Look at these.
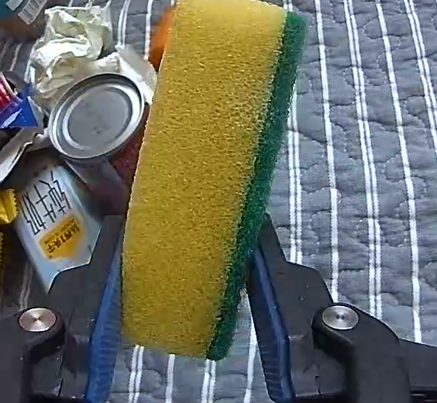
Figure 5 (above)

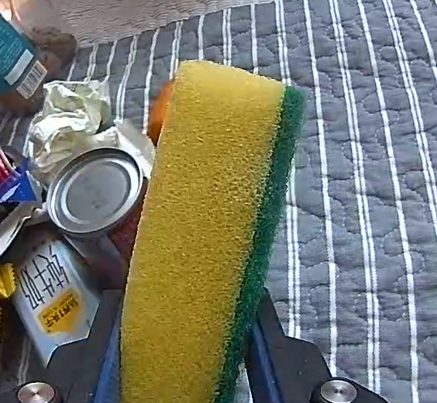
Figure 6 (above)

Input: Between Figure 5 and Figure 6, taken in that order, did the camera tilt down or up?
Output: up
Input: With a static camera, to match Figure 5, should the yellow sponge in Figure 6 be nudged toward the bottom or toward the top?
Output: toward the top
